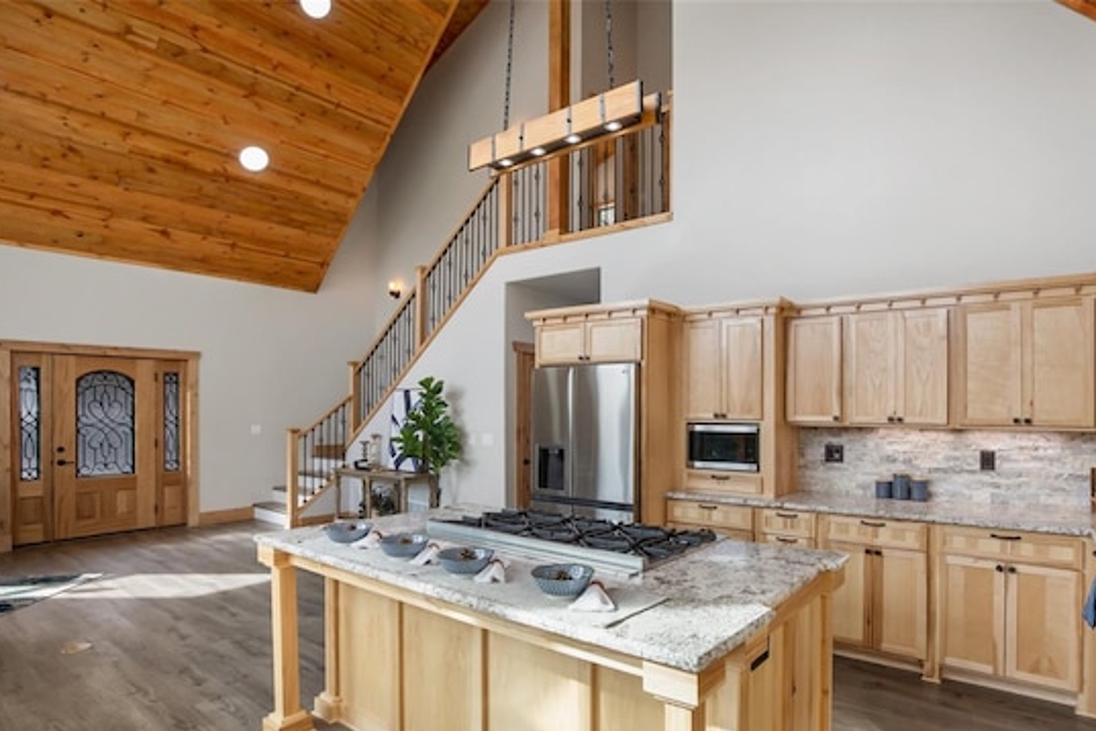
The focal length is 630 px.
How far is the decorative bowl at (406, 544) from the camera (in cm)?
241.4
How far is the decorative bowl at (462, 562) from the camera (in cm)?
218.8
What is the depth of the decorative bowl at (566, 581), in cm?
193.3
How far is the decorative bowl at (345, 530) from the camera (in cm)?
266.2
